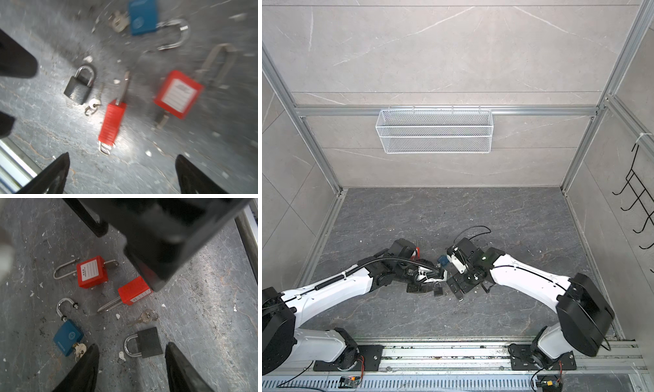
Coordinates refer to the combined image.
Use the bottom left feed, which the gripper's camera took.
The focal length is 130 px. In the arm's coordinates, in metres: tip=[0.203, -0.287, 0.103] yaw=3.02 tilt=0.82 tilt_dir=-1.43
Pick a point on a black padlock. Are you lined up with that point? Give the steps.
Black padlock: at (149, 344)
Spot straight below the gripper: (147, 340)
Gap right in the image: about 0.002 m
Gap up in the image: about -0.005 m
Image right, in the arm's axes = (cos(yaw), sin(yaw)) = (cos(3.02), sin(3.02)) = (-0.993, 0.121)
Image up, in the arm's axes = (-sin(yaw), cos(yaw)) = (-0.121, -0.993)
Move = gap right * image right + gap up * image up = 0.002 * (-0.993, 0.121) + (-0.005) * (-0.121, -0.993) = (-0.001, 0.005) m
New position = tip + move = (0.203, -0.287) + (-0.001, 0.005) = (0.202, -0.282) m
Length of the move = sqrt((-0.001)^2 + 0.005^2) = 0.005 m
Lined up (within 0.02 m)? 0.005 < 0.02, so yes
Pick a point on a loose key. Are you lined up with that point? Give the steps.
Loose key: at (144, 318)
Spot straight below the gripper: (147, 340)
Gap right in the image: about -0.004 m
Gap up in the image: about 0.028 m
Image right, in the arm's axes = (cos(yaw), sin(yaw)) = (cos(3.02), sin(3.02)) = (-0.993, 0.121)
Image up, in the arm's axes = (-sin(yaw), cos(yaw)) = (-0.121, -0.993)
Move = gap right * image right + gap up * image up = -0.004 * (-0.993, 0.121) + 0.028 * (-0.121, -0.993) = (0.001, -0.028) m
New position = tip + move = (0.203, -0.287) + (0.001, -0.028) = (0.204, -0.315) m
Length of the move = sqrt(0.001^2 + (-0.028)^2) = 0.028 m
Lined up (within 0.02 m)? 0.028 >= 0.02, so no
